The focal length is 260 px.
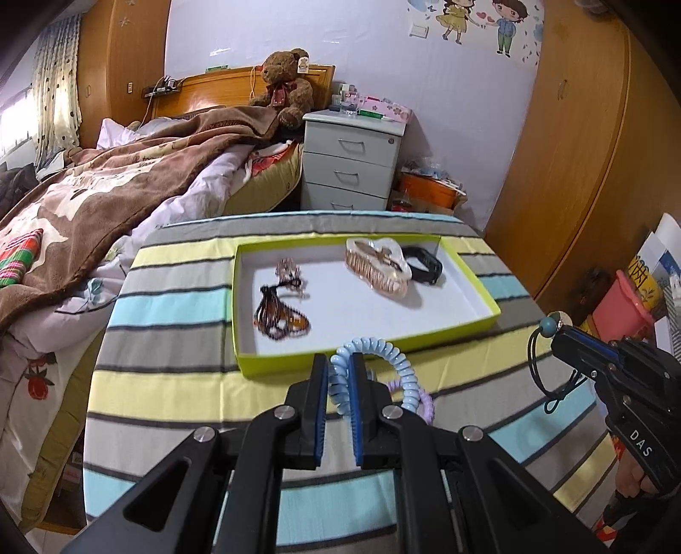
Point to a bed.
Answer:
(107, 183)

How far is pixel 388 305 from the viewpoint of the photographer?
28.5cm

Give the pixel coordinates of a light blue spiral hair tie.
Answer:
[385,354]

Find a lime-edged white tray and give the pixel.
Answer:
(473,282)

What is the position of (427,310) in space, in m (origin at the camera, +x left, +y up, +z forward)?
(-0.105, -0.019, 0.289)

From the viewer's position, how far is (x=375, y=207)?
107.8 centimetres

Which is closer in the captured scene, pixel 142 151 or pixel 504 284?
pixel 504 284

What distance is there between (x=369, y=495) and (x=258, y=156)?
1.04 m

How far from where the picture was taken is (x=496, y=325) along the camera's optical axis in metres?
0.29

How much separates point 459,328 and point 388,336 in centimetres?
7.3

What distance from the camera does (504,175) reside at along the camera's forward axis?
1.16 m

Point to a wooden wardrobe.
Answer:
(596, 149)

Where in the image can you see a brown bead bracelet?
(279, 318)

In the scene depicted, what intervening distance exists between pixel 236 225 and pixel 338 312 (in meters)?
0.22

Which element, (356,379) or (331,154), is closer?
(356,379)

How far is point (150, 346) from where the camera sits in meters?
0.21

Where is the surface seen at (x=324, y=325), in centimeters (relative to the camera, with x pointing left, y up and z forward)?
(1.2, -3.2, 25.5)

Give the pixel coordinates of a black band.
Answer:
(424, 266)

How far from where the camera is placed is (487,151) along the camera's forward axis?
1112 millimetres

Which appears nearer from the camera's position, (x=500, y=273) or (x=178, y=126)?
(x=500, y=273)

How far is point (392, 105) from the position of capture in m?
1.00

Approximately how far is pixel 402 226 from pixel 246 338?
311 mm

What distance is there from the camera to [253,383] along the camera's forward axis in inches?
8.03
